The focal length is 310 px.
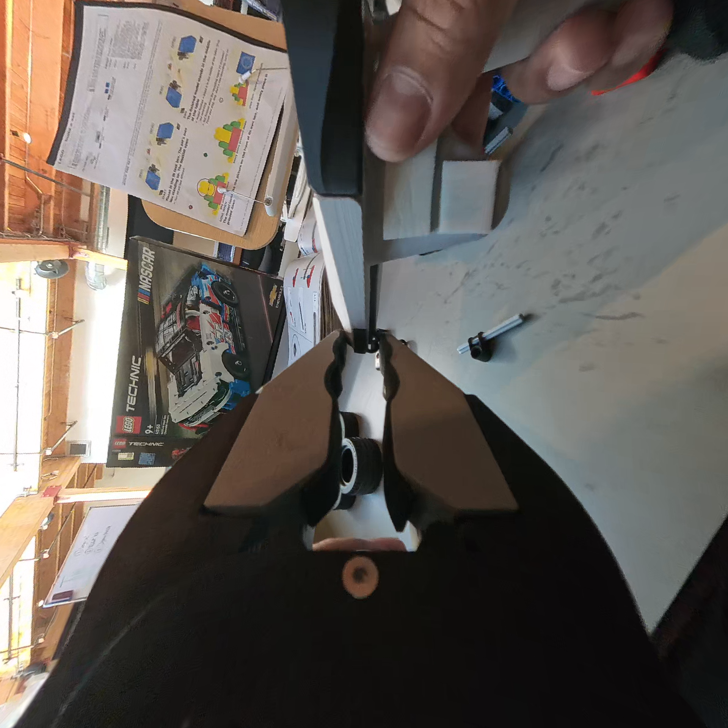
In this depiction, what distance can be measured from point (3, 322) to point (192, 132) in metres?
6.90

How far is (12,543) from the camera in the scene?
4714 millimetres

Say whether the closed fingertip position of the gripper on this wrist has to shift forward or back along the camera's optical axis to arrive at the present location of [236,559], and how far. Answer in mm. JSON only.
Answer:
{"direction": "back", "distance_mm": 100}

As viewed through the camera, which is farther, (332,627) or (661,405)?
(661,405)

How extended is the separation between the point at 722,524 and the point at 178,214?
667 millimetres

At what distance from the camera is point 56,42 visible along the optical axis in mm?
4101

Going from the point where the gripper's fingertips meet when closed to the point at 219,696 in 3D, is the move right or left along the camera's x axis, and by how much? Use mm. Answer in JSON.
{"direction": "left", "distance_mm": 18}

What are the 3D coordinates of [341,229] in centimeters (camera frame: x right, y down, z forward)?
(-0.7, -4.2, 9.5)

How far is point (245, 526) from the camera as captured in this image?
0.06 metres

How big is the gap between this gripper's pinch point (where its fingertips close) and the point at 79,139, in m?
0.77

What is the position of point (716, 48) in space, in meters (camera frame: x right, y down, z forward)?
(0.096, -0.086, 0.083)

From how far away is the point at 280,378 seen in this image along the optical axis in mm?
101

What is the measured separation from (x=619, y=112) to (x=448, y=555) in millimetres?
180

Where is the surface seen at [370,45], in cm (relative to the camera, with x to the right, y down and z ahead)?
(0.2, -8.1, 7.8)

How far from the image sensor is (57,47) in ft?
13.52

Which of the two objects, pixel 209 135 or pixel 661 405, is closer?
pixel 661 405

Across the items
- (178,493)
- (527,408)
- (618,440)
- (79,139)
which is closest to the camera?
(178,493)

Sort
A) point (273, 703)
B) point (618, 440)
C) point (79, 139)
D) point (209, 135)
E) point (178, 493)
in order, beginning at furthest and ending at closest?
point (79, 139) > point (209, 135) > point (618, 440) > point (178, 493) > point (273, 703)

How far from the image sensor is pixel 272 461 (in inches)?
2.91

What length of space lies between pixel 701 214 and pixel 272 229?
520 mm

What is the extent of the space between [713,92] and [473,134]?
0.08 meters

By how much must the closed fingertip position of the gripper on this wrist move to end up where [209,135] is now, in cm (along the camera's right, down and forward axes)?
(-25.1, -35.7, 34.4)

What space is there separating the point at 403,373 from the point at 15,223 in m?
6.66

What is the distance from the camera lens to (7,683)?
4.74m

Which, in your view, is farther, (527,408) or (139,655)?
(527,408)

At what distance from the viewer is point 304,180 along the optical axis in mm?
595

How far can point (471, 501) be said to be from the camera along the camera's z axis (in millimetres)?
65
